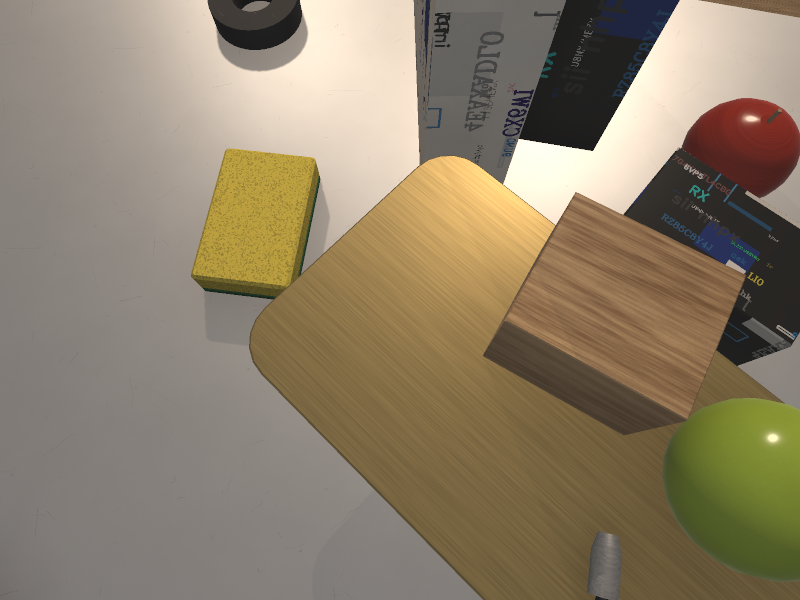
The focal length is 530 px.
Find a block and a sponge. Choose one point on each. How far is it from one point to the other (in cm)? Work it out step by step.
Block: pixel (617, 319), depth ≈ 19.9 cm
Sponge: pixel (257, 224), depth ≈ 33.6 cm
Offset across the image ≈ 18.0 cm
Depth offset = 33.6 - 19.9 = 13.7 cm
Distance = √(offset across the image² + depth offset²) = √(18.0² + 13.7²) = 22.6 cm
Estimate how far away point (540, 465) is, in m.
0.237
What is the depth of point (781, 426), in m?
0.188
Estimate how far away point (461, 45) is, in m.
0.238
